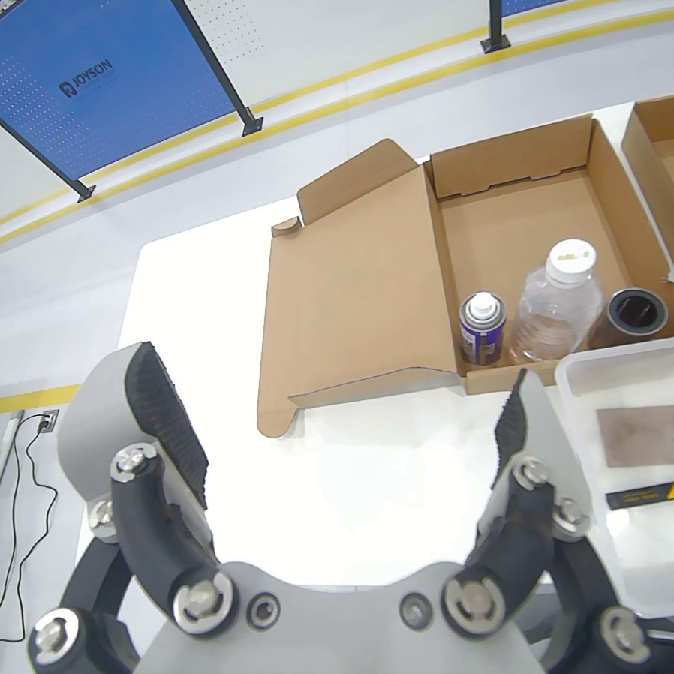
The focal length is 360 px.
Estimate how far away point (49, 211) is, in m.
2.673
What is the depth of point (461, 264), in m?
0.483
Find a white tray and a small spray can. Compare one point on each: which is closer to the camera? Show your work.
White tray: pixel (659, 560), depth ~ 30.7 cm
Small spray can: pixel (482, 314), depth ~ 34.0 cm
Depths: 30.7 < 34.0
Closer to the camera: white tray
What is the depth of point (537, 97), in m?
1.657
